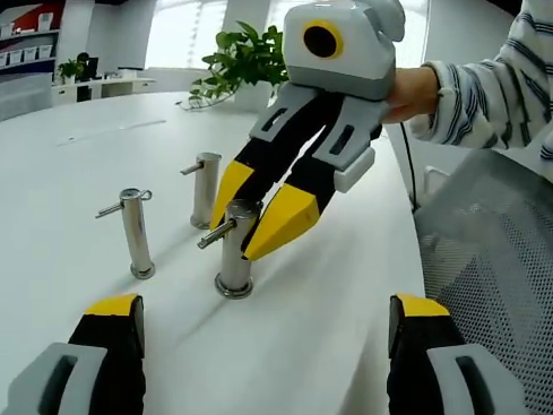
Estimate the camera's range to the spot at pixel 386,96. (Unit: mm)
142
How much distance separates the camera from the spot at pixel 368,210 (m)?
0.313
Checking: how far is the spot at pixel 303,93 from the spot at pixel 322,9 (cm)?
6.7
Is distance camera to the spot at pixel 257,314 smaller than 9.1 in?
yes
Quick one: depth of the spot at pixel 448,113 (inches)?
6.9
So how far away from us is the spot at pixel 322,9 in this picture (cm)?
10.6
